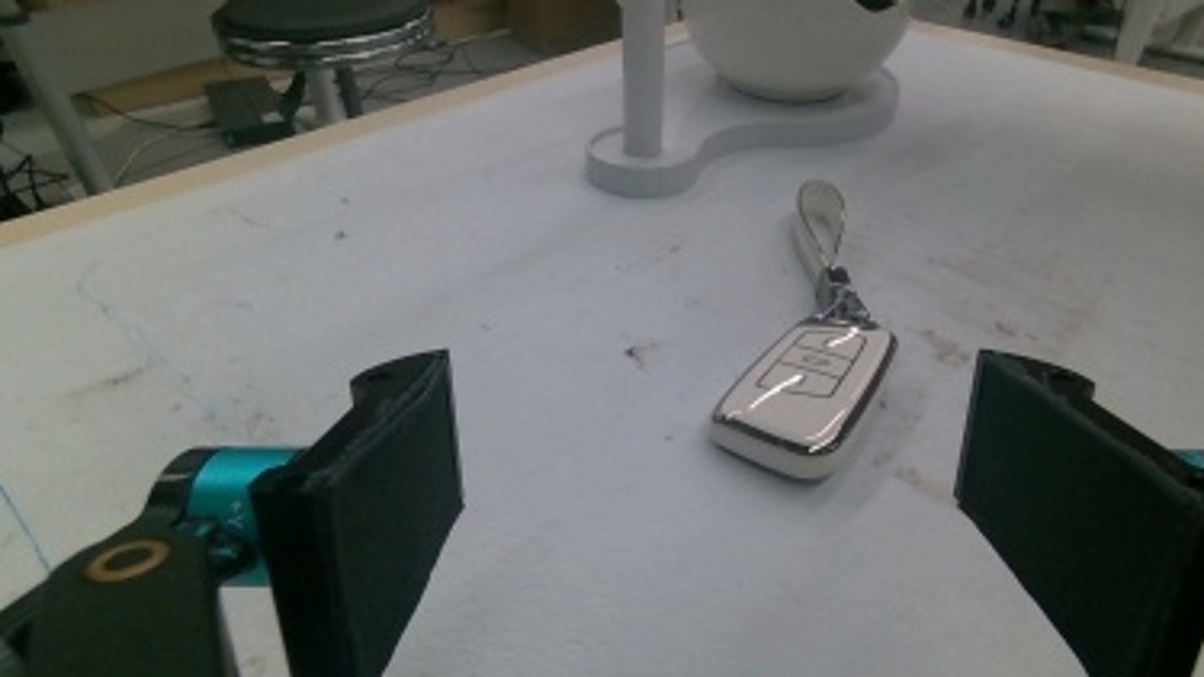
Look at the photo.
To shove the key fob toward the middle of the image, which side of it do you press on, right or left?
Right

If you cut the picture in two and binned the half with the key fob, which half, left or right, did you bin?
Right

